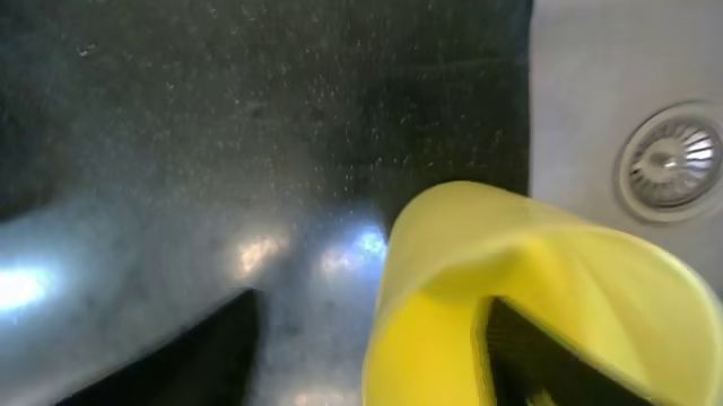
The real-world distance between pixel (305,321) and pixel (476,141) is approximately 10.7cm.
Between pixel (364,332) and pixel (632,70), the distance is 15.4cm.
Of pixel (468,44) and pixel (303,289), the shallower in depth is pixel (468,44).
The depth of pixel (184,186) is 14.8cm.
